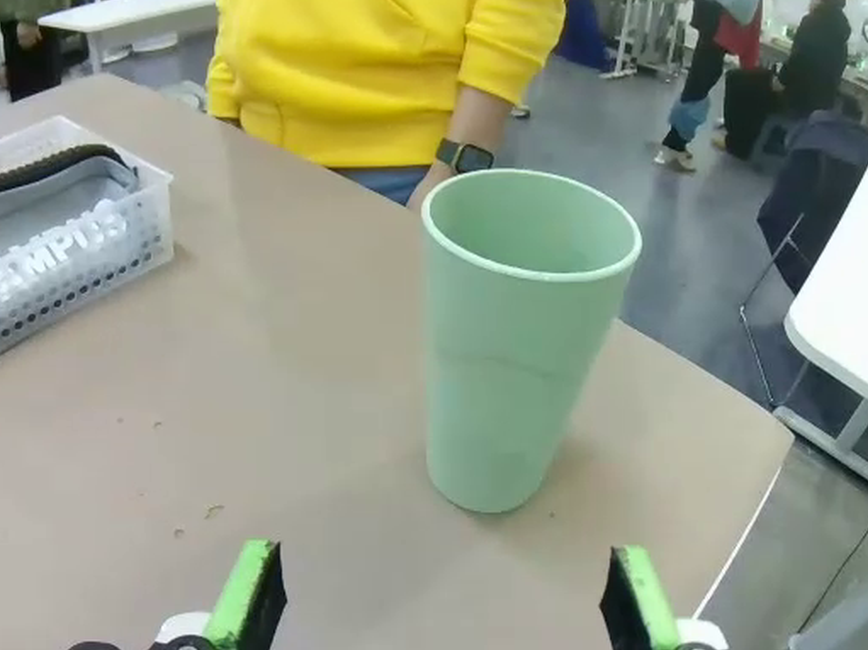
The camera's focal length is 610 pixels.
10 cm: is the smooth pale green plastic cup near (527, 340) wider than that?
No.
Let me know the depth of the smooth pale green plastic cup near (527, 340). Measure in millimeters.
230 mm.
